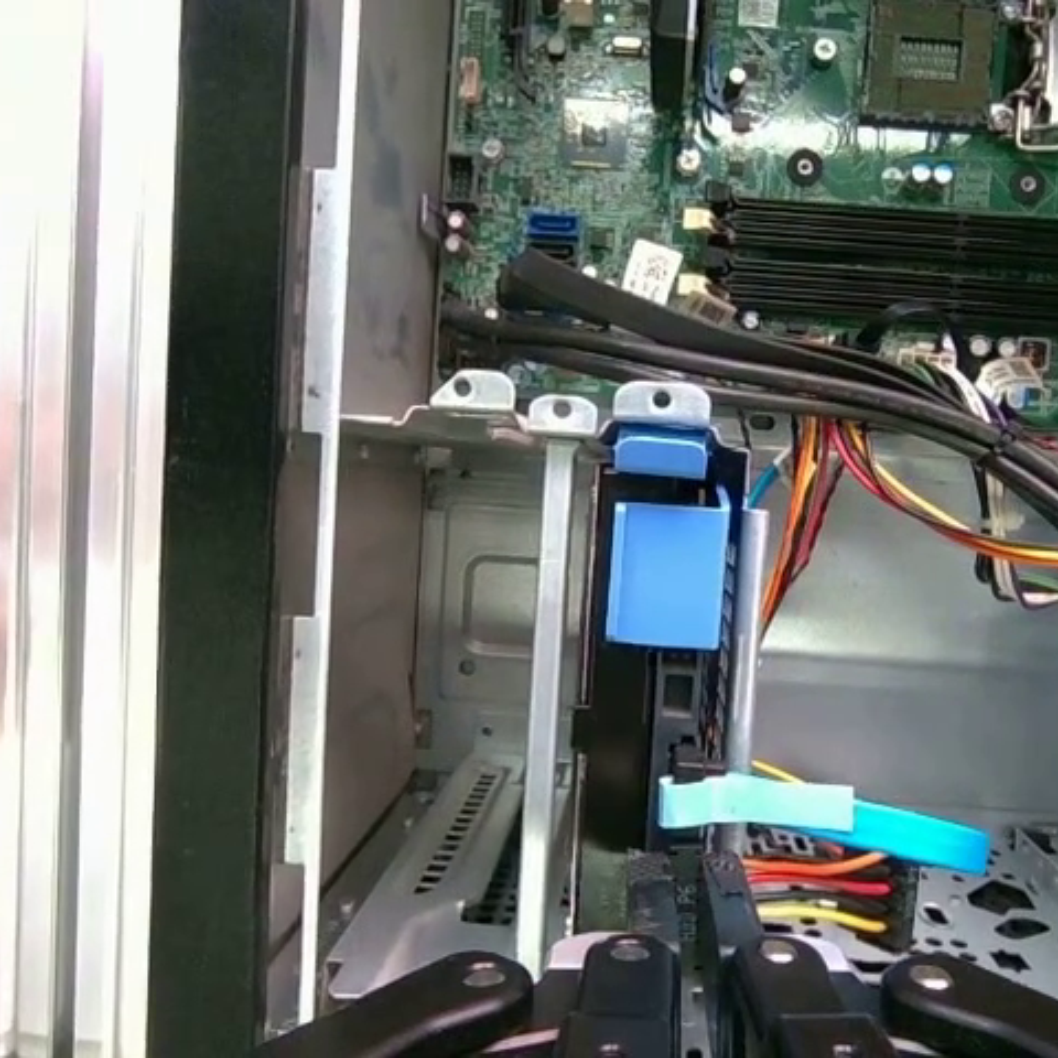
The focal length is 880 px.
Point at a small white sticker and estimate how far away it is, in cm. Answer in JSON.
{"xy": [649, 276], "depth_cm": 22.8}
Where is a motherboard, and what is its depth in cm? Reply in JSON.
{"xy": [787, 166], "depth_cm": 29.2}
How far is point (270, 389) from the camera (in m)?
0.144
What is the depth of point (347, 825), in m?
0.229
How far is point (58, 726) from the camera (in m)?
0.326
